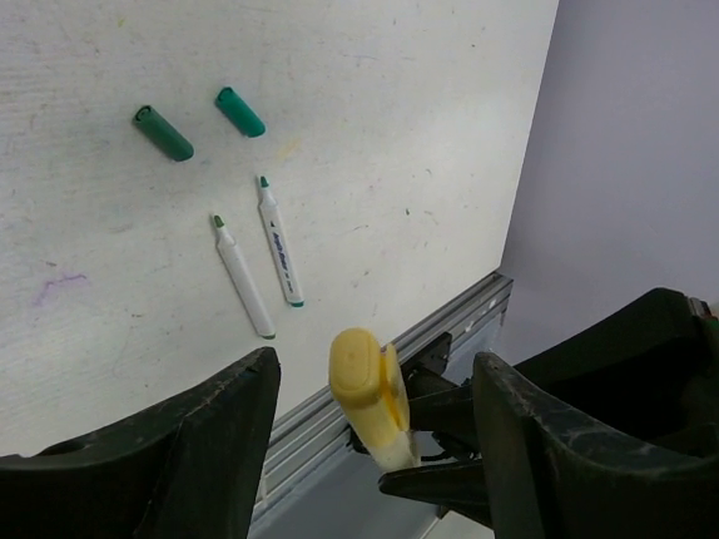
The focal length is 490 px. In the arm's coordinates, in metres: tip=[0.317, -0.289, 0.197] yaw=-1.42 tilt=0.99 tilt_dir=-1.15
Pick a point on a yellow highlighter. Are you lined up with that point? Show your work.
Yellow highlighter: at (366, 381)
Spot straight below the gripper: (66, 209)
Gap right in the picture ≈ -0.014 m, after correcting for the viewing angle (in raw pixels, the point is right of the landing spot)
Gap up in the picture ≈ 0.008 m, after correcting for the viewing angle (in raw pixels, the point is below the landing spot)
Picture right, in the arm's axes = (cos(yaw), sin(yaw)) = (cos(-1.42), sin(-1.42)) = (0.150, -0.989)
Picture up, in the arm's axes = (-sin(yaw), cos(yaw)) = (0.989, 0.150)
Move = gap right * picture right + gap up * picture up = -0.014 * (0.150, -0.989) + 0.008 * (0.989, 0.150) = (0.006, 0.015) m
Target = tip + move = (0.317, -0.289) + (0.006, 0.015) = (0.323, -0.274) m
Distance to move = sqrt(0.006^2 + 0.015^2) = 0.016 m
Lined up (within 0.02 m)? 0.016 < 0.02, so yes
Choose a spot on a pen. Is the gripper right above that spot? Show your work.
Pen: at (229, 251)
Spot straight below the gripper: (66, 209)
Gap right in the picture ≈ 0.076 m
Gap up in the picture ≈ -0.058 m
Picture right, in the arm's axes = (cos(yaw), sin(yaw)) = (cos(-1.42), sin(-1.42)) = (0.150, -0.989)
Picture up, in the arm's axes = (-sin(yaw), cos(yaw)) = (0.989, 0.150)
Move = gap right * picture right + gap up * picture up = 0.076 * (0.150, -0.989) + (-0.058) * (0.989, 0.150) = (-0.046, -0.084) m
Target = tip + move = (0.317, -0.289) + (-0.046, -0.084) = (0.271, -0.373) m
Distance to move = sqrt((-0.046)^2 + (-0.084)^2) = 0.096 m
Lined up (within 0.02 m)? 0.096 >= 0.02, so no
